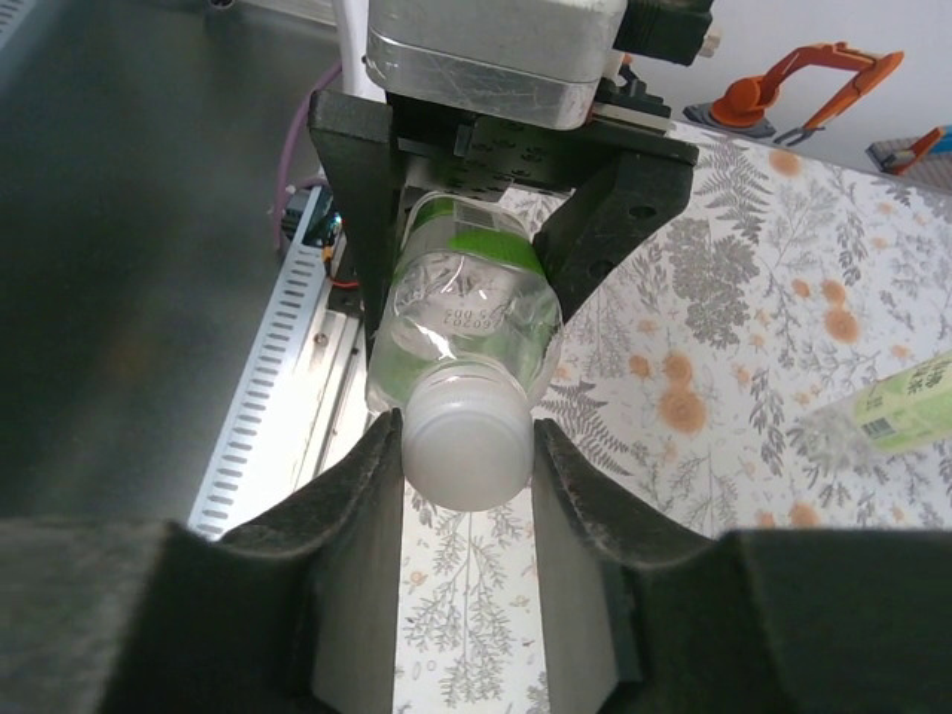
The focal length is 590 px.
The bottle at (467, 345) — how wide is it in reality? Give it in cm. 5.5
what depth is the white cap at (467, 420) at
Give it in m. 0.136
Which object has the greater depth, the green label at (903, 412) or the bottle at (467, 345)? green label
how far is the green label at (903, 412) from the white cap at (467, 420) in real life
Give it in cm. 44.2
